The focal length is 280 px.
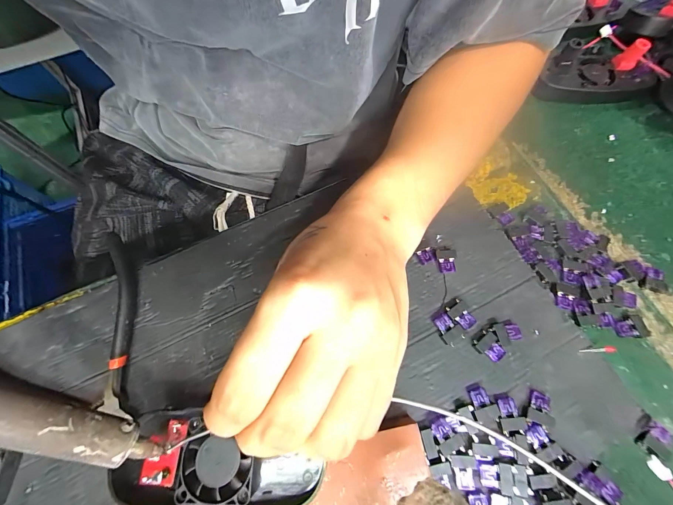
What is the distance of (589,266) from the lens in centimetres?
22.3

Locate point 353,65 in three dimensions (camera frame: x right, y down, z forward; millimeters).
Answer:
(12, -138, 210)

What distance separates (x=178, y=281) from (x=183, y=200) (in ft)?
0.398

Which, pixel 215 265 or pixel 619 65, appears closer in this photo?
pixel 215 265

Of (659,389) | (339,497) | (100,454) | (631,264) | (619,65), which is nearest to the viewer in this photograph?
(100,454)

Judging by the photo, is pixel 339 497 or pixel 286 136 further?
pixel 286 136

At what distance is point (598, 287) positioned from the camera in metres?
0.216

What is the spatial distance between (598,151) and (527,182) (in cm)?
8.4

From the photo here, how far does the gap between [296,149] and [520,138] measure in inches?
8.85

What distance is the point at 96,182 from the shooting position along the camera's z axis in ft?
1.049

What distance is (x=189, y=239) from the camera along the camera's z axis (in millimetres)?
331

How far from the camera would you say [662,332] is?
21.1cm

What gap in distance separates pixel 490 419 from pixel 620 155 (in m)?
0.273

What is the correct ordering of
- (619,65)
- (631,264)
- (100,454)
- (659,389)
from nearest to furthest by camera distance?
(100,454), (659,389), (631,264), (619,65)

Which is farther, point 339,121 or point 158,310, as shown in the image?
point 339,121

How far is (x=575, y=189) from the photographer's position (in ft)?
0.839

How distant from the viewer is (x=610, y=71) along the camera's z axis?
0.283 m

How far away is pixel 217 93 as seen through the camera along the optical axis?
10.68 inches

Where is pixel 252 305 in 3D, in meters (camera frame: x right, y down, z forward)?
(-0.066, 0.041, 0.219)

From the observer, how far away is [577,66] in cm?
28.3

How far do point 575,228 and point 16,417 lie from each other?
0.364 meters

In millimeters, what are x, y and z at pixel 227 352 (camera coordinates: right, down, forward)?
(-80, 74, 209)

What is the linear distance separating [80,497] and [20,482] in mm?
41
